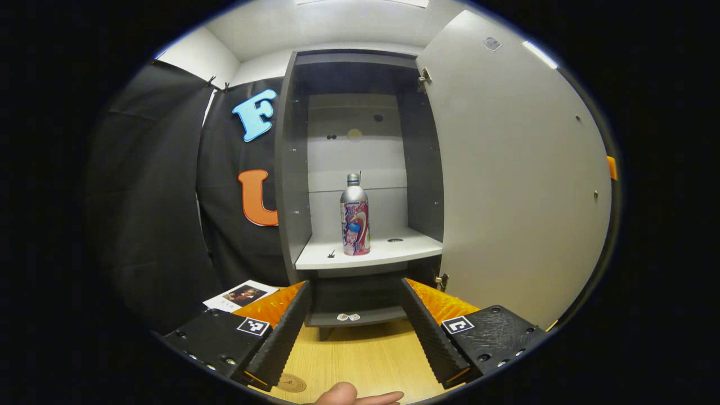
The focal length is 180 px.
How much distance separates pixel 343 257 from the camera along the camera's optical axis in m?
0.361

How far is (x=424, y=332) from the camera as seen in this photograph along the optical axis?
0.250ft

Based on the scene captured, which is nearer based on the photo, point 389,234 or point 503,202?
point 503,202

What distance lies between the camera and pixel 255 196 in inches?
27.98

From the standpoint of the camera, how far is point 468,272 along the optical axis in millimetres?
273

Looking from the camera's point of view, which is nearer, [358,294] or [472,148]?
[472,148]

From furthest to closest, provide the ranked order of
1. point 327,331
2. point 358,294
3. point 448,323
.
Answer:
point 358,294 → point 327,331 → point 448,323

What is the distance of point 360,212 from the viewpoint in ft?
1.199

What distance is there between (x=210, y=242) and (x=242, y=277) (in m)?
0.263

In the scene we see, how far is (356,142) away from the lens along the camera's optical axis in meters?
0.576

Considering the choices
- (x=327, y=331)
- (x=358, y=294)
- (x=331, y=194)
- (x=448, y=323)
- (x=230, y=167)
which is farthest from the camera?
(x=230, y=167)

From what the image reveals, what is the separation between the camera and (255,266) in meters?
0.714

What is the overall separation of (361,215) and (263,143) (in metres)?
0.674

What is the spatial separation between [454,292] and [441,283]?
44mm

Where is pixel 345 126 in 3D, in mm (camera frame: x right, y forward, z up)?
(-46, 570, 310)

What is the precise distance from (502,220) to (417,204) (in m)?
0.320

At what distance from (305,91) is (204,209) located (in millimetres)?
768

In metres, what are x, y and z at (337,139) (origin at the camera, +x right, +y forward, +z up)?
(-0.069, 0.569, 0.250)

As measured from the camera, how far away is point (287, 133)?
0.330m

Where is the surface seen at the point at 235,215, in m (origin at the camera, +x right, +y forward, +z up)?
(-0.571, 0.698, -0.057)

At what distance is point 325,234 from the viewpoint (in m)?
0.577

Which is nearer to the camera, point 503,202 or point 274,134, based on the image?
point 503,202

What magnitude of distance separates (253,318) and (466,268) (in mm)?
348
